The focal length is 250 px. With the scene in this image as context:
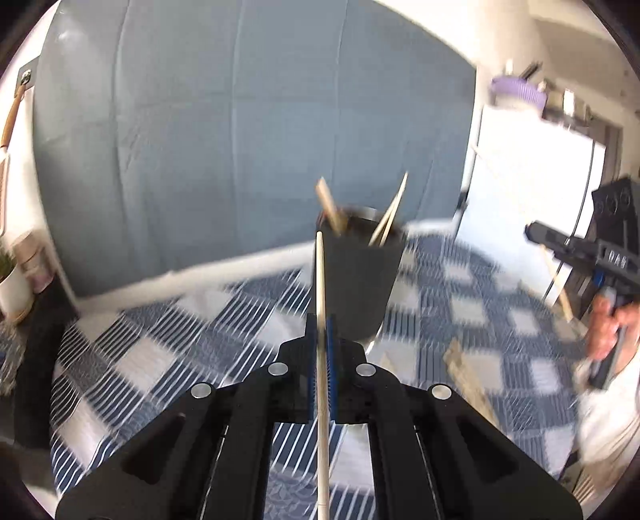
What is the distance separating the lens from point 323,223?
10.90 inches

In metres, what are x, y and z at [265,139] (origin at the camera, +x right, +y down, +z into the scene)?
(-0.092, -0.209, 0.384)

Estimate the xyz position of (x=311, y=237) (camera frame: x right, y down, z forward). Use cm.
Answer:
(-1.6, -5.2, 54.6)

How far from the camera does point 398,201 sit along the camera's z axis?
0.308 m

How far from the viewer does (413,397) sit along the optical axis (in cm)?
6.9

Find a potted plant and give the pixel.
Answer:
(12,288)

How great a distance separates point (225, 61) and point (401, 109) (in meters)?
0.408

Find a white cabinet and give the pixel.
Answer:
(532, 192)

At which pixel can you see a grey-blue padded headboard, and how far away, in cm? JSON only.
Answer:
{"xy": [240, 140], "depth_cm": 36.3}

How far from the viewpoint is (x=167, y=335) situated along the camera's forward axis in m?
0.294

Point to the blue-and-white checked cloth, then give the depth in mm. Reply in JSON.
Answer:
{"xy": [160, 360], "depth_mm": 257}

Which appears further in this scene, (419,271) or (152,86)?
(419,271)

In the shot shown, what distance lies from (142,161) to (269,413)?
0.404 meters

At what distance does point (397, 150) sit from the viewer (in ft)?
1.793

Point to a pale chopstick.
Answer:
(321, 288)

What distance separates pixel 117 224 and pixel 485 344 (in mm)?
649

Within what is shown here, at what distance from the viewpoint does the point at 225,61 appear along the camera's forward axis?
10.88 inches

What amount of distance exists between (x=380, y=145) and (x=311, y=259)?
306 millimetres

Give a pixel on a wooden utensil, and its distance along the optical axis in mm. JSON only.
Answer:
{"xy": [464, 372], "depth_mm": 279}

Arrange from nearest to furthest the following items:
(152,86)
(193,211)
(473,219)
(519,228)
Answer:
(152,86) → (193,211) → (519,228) → (473,219)

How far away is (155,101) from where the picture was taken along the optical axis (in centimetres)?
25.5

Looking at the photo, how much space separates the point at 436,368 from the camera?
28.9 cm

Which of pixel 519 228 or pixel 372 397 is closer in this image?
pixel 372 397
